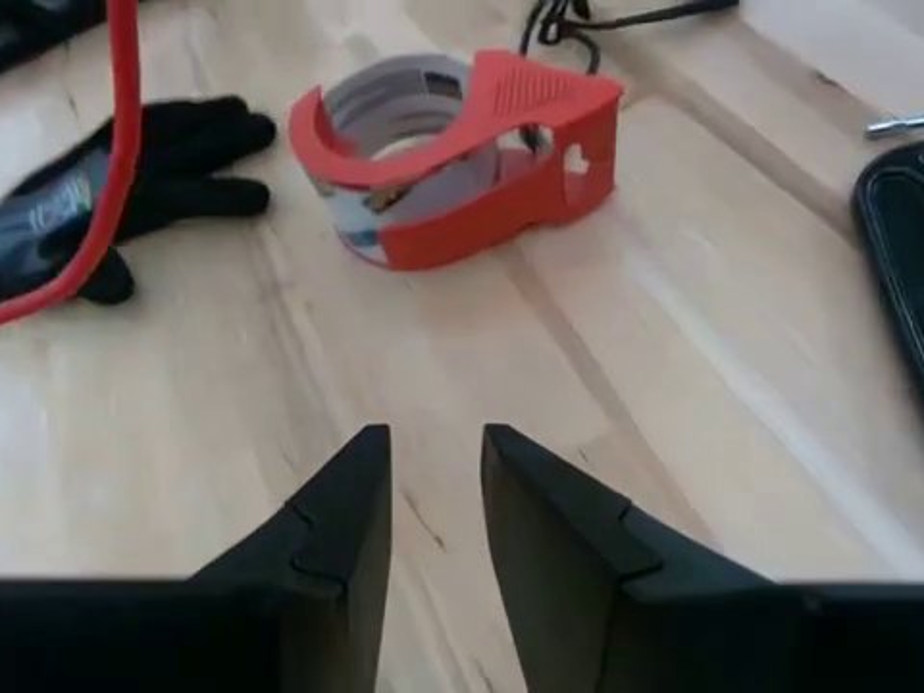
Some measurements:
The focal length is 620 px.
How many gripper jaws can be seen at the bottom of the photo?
There are two gripper jaws.
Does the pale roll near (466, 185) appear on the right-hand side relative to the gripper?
Yes.
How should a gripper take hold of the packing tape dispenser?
By its plastic body, avoiding the cutting edge
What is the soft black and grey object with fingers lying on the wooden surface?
A work glove
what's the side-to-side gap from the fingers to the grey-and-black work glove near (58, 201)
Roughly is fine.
20 centimetres left.
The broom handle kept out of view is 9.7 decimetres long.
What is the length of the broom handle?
The broom handle is 9.7 decimetres long.
